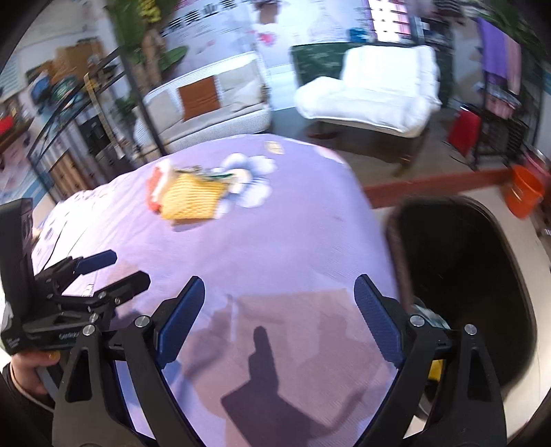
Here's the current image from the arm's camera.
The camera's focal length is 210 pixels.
distance from camera to the spot at pixel [292, 65] (mm)? Roughly is fine.
It's roughly 1920 mm from the lens.
distance from camera to the spot at pixel [405, 181] (mm)? Roughly is fine.
It's roughly 958 mm from the lens.
distance from camera to the spot at pixel [326, 279] (mm)? Roughly is fine.
It's roughly 181 mm from the lens.
distance from camera to the spot at pixel [432, 146] (mm)? Roughly is fine.
It's roughly 1137 mm from the lens.
distance from camera to the spot at pixel [248, 319] (mm)? Roughly is fine.
It's roughly 170 mm from the lens.
distance from camera to the spot at pixel [235, 57] (mm)? Roughly is fine.
It's roughly 1335 mm from the lens.
Camera-to-spot at pixel [350, 229] range (mm)? Roughly is fine.
213 mm or so.
What is the Euclidean distance between the spot at pixel [235, 57] and the spot at pixel [432, 146] (mm)? Roughly is fine.
Roughly 1678 mm in a straight line.
